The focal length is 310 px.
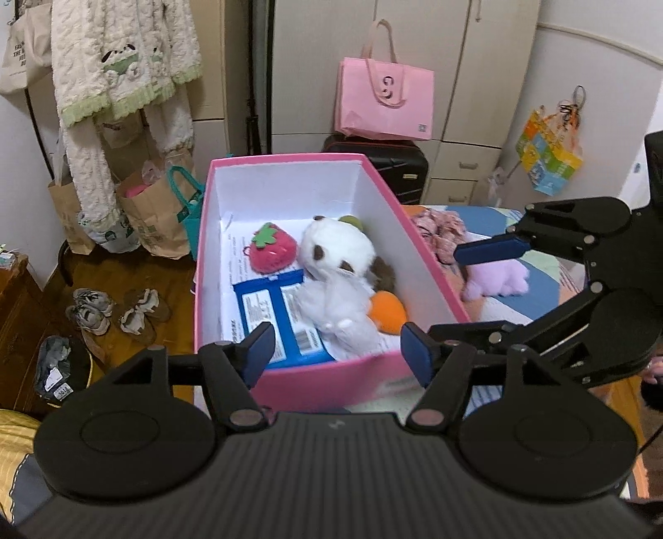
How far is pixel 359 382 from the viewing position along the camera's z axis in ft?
0.715

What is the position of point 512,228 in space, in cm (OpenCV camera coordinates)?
(12.3, -1.9, 18.8)

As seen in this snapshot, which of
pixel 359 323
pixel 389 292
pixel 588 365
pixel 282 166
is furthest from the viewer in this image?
pixel 282 166

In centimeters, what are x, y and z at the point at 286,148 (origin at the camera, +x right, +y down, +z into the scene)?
(-18.0, -40.0, 109.4)

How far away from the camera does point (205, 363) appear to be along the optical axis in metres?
0.087

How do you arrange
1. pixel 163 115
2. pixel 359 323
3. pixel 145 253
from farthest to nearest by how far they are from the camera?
pixel 145 253
pixel 163 115
pixel 359 323

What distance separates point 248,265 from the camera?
0.379m

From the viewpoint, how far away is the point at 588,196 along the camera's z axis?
750mm

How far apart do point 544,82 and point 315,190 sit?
1153mm

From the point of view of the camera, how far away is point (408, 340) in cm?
13.1

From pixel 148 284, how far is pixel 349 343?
1.134m

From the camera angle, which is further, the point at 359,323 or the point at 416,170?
the point at 416,170

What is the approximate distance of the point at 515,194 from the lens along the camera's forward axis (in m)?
1.180

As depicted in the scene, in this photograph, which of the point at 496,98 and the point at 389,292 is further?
the point at 496,98

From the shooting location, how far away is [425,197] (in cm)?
136.5

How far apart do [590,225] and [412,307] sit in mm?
198

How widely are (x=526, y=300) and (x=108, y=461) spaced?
474 millimetres

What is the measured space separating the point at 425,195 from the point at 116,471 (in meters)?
1.438

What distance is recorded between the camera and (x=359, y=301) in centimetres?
28.3

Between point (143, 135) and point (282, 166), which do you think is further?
point (143, 135)

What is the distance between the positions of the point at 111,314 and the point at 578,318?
4.324 feet

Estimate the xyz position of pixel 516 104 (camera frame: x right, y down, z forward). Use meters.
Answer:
(0.794, -0.659, 1.059)

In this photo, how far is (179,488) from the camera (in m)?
0.035
